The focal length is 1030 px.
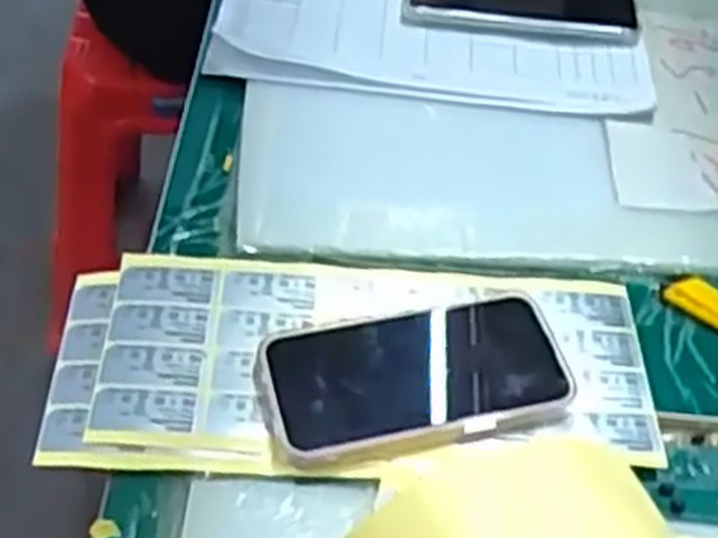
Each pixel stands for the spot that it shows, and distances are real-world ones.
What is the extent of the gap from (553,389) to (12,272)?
1204mm

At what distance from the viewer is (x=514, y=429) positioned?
0.494m

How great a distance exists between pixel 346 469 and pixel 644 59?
0.380 metres

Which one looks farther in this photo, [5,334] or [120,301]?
[5,334]

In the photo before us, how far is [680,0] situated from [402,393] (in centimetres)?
41.9

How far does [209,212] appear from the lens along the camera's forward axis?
23.29 inches

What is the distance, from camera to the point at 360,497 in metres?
0.476

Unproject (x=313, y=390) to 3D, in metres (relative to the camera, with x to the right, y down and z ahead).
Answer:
(-0.022, 0.060, 0.505)

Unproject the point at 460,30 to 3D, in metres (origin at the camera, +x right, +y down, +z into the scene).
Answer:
(0.070, -0.164, 0.713)

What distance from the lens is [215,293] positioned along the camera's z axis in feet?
1.796

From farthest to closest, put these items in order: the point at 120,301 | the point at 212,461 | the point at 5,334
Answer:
the point at 5,334
the point at 120,301
the point at 212,461

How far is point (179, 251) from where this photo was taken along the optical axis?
576 millimetres

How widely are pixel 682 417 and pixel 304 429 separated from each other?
0.190 meters

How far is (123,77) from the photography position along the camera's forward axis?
44.88 inches

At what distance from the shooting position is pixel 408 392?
1.641ft

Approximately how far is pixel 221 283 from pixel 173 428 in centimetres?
9.1

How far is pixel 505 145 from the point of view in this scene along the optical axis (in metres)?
0.641

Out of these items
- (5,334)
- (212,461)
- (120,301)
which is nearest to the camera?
(212,461)

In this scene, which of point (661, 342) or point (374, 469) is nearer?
point (374, 469)

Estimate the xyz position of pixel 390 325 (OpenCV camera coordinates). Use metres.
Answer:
(0.016, 0.029, 0.530)

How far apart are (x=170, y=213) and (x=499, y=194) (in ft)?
0.630

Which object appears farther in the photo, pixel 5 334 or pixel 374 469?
pixel 5 334

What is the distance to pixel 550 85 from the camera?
2.219 ft
